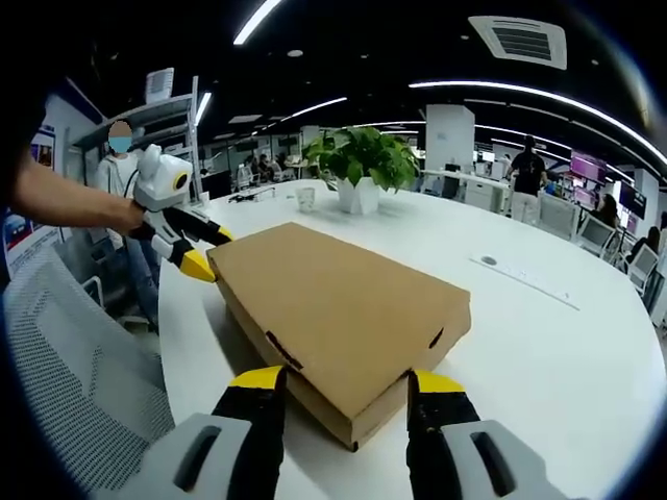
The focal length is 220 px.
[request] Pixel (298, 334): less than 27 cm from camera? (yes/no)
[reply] yes
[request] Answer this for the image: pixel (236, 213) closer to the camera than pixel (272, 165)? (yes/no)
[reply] yes
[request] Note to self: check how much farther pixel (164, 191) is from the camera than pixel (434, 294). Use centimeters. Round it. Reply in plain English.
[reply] My estimate is 3 cm.
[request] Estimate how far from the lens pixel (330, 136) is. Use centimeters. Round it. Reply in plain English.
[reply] Its depth is about 59 cm.
